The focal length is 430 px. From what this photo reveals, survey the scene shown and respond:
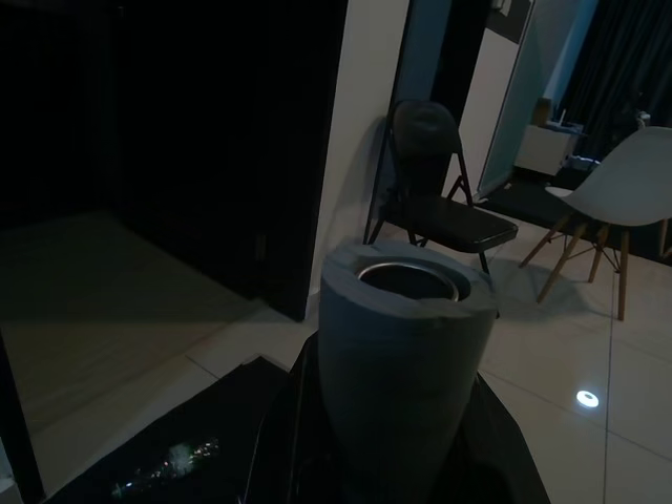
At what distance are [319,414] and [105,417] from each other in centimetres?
100.3

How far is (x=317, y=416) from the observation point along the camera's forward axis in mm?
65

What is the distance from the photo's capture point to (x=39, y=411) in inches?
34.51

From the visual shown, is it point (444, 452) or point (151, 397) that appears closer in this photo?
point (444, 452)

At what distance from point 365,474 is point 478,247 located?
1168mm

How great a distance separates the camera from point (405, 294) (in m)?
0.077

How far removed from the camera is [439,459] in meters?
0.066

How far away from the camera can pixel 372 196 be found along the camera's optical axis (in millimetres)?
1396

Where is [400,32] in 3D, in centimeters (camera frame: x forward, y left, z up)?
(114.5, -17.5, 59.5)

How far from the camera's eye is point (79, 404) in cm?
90.3

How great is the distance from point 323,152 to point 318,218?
0.191m

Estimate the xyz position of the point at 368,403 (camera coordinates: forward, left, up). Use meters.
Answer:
(0.061, -0.005, -0.022)

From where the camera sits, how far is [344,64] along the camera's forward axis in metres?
0.998

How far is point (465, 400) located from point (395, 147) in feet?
3.835

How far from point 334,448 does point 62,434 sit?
100.2cm

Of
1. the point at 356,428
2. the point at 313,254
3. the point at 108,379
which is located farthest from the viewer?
the point at 313,254

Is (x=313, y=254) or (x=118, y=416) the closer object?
(x=118, y=416)

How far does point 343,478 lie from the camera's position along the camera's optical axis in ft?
0.214

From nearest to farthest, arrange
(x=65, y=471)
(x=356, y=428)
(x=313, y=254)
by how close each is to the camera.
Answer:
(x=356, y=428) < (x=65, y=471) < (x=313, y=254)

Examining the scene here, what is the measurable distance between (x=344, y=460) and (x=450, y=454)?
1.7 cm

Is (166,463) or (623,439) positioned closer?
(166,463)

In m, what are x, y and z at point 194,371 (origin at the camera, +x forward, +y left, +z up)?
(1.044, 0.351, -0.300)

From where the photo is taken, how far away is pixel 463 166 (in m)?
1.441
